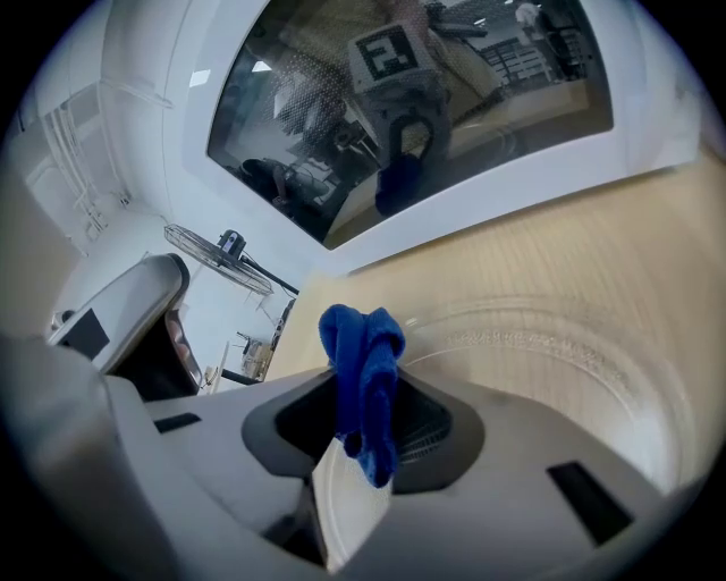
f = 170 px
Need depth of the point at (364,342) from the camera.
That's 10.1 centimetres.
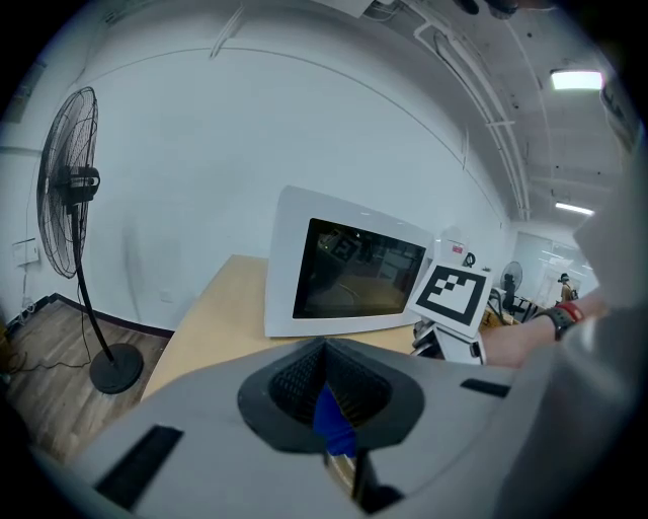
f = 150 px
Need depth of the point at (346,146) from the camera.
That's 90.5 centimetres.
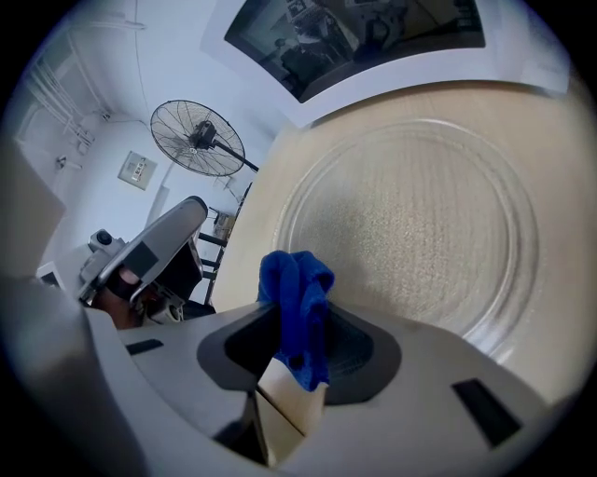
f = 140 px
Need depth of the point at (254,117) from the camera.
That's 107.2 centimetres.
